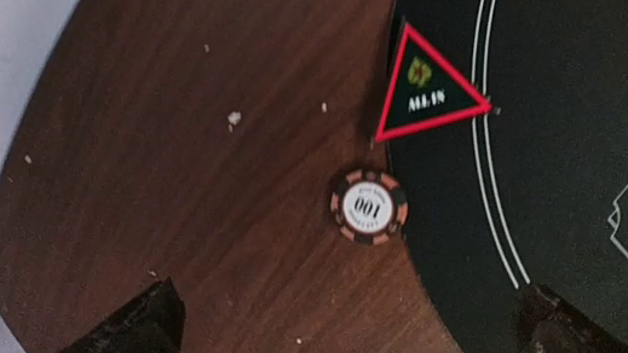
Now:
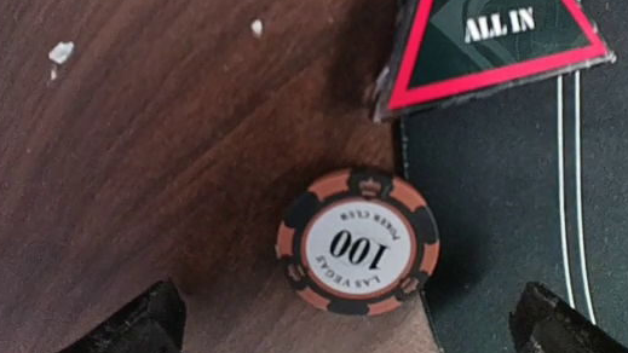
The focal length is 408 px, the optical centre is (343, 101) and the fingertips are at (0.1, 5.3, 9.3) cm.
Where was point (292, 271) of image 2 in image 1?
[337, 218]
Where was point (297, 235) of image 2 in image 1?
[339, 199]
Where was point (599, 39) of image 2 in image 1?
[487, 101]
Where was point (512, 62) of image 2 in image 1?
[434, 116]
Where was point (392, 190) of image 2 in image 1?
[381, 178]
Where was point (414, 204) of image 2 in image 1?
[392, 185]
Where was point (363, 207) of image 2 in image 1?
[368, 186]
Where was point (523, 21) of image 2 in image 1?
[438, 98]
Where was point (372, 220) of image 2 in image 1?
[372, 193]
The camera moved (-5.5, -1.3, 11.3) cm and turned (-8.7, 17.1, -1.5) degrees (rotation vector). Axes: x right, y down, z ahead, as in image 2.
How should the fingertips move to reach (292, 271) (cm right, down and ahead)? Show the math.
Same point in image 1: (337, 218)
Lens distortion: small
With the camera's turn undone = (337, 218) rotated by (8.7, -17.1, 1.5) degrees = (211, 155)
Parallax in y = 155 - 271 = -116 px
Pixels from centre = 155 - 101 = 54 px
Depth = (focal length × move down - pixels from centre × move ahead) / parallax = (408 × (-1.3) - 54 × 11.3) / (-116) = (-530.4 - 610.2) / (-116) = -1140.6 / (-116) = 9.8 cm
Right of the camera ≈ -1.3 cm
Down from the camera ≈ 4.4 cm
From the fingertips = (right, down, depth) - fingertips = (-1.3, 4.4, 9.8) - (0.1, 5.3, 9.3) = (-1.4, -0.9, 0.5) cm
Between the fingers? maybe
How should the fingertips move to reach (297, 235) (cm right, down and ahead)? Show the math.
Same point in image 1: (339, 199)
Lens distortion: small
With the camera's turn undone = (339, 199) rotated by (8.7, -17.1, 1.5) degrees = (213, 136)
Parallax in y = 136 - 235 = -99 px
Pixels from centre = 136 - 101 = 35 px
Depth = (focal length × move down - pixels from centre × move ahead) / parallax = (408 × (-1.3) - 35 × 11.3) / (-99) = (-530.4 - 395.5) / (-99) = -925.9 / (-99) = 9.4 cm
Right of the camera = (x - centre x) × depth / focal length = (297 - 343) × 9.4 / 408 = -1.1 cm
Down from the camera = (y - centre y) × depth / focal length = (235 - 101) × 9.4 / 408 = 3.1 cm
From the fingertips = (right, down, depth) - fingertips = (-1.1, 3.1, 9.4) - (0.1, 5.3, 9.3) = (-1.2, -2.2, 0.1) cm
Between the fingers? no
